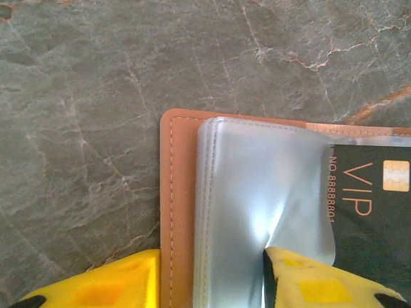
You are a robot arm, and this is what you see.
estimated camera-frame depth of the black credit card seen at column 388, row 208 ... 10.1 centimetres
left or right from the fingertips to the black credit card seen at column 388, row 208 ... right
